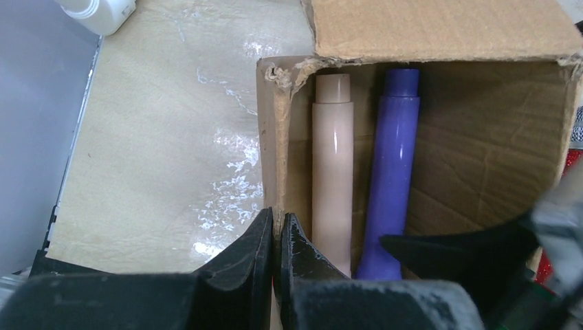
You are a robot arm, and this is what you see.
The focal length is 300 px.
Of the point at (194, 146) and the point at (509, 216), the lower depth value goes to the point at (509, 216).
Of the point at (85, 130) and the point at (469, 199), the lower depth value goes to the point at (469, 199).
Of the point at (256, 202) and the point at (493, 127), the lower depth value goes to the point at (493, 127).
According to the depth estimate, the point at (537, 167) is 15.7 cm from the camera.
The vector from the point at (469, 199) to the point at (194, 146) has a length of 26.1 cm.
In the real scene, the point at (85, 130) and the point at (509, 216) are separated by 38.3 cm, point to point.
